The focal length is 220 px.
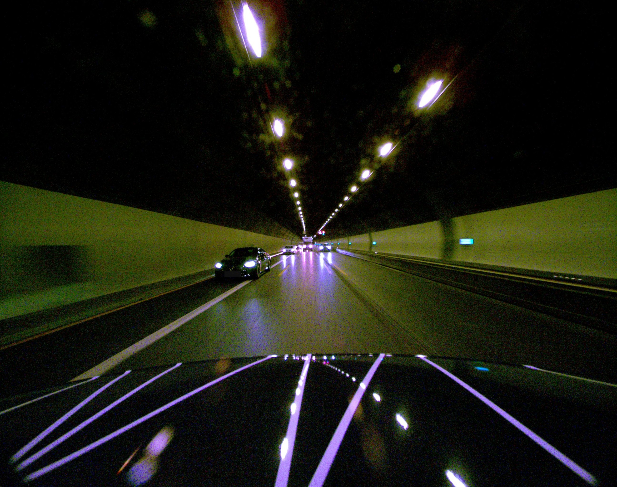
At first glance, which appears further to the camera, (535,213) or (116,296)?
(535,213)

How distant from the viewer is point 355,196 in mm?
26086

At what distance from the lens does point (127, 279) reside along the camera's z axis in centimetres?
780

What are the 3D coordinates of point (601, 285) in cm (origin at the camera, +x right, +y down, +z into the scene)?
(924, 124, 685)

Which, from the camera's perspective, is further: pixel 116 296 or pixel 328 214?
pixel 328 214

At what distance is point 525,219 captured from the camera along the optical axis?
10.0 meters

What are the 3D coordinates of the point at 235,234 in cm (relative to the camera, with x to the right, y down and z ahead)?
(-664, -98, 1939)

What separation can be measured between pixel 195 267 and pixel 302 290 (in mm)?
7721

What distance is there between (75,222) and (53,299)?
2160 millimetres

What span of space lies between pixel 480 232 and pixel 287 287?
1198 centimetres

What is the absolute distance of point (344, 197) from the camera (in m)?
28.4

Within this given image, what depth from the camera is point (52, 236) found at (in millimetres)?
5738

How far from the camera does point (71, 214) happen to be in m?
6.08

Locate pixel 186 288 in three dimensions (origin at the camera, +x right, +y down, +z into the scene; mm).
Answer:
(-4985, 1738, 8774)

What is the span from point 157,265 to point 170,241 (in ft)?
4.93

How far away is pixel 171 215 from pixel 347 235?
4873 cm

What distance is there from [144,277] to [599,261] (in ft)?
54.5

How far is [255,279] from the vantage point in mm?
9794

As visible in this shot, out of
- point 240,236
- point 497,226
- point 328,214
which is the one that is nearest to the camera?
point 497,226

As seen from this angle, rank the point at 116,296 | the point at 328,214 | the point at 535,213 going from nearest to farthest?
the point at 116,296 → the point at 535,213 → the point at 328,214

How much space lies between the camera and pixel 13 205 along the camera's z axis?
16.1 ft

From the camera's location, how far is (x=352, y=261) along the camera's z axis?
61.5 ft

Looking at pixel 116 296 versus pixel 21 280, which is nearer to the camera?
pixel 21 280
